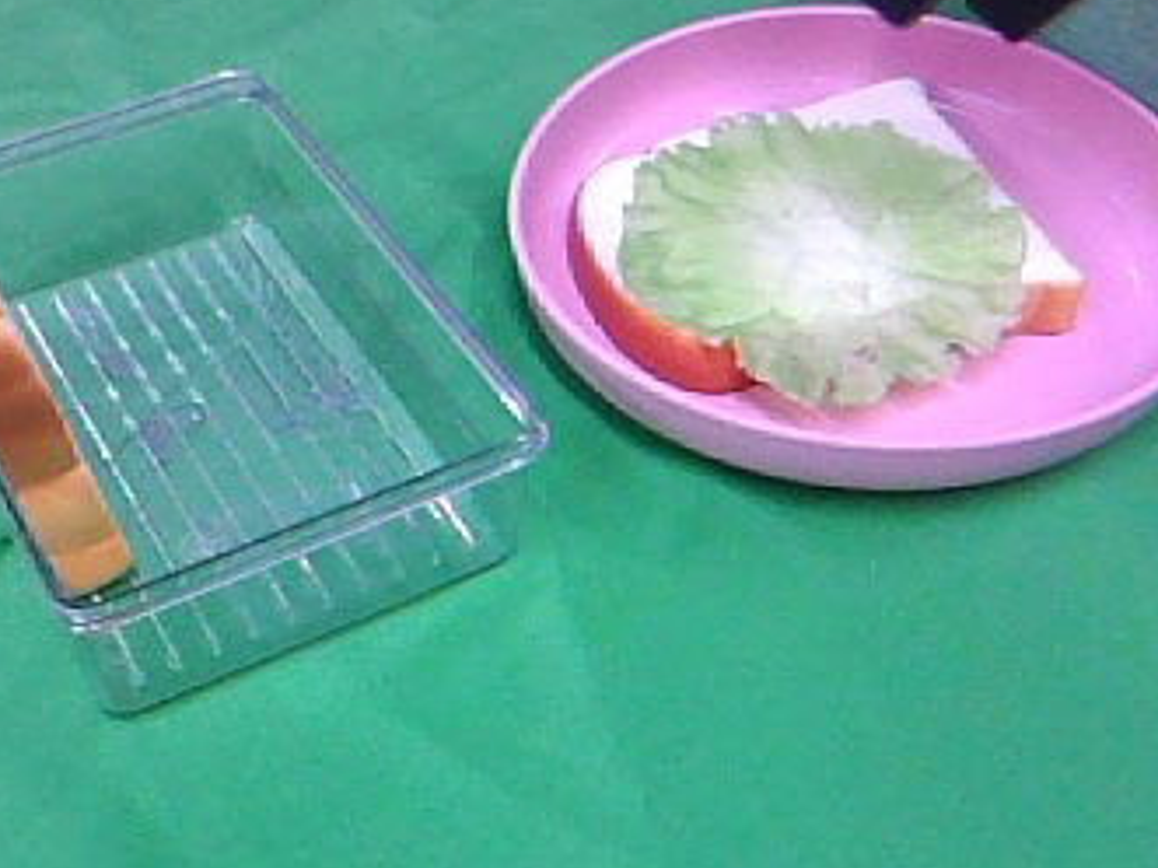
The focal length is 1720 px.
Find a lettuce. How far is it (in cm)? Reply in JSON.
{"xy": [841, 250], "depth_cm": 51.0}
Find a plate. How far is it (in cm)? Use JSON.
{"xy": [1096, 169], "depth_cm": 54.9}
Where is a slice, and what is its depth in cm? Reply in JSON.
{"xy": [669, 348], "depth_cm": 49.2}
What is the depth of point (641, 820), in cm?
41.8
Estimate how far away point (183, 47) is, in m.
0.648
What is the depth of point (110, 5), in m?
0.669
